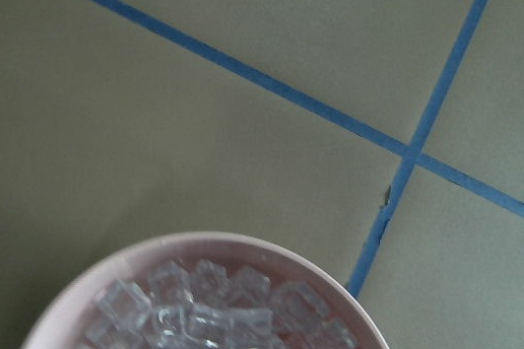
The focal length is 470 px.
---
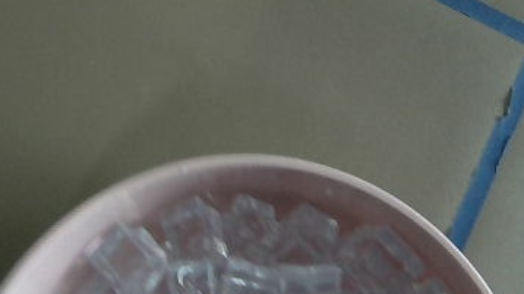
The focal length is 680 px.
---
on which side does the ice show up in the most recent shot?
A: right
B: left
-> B
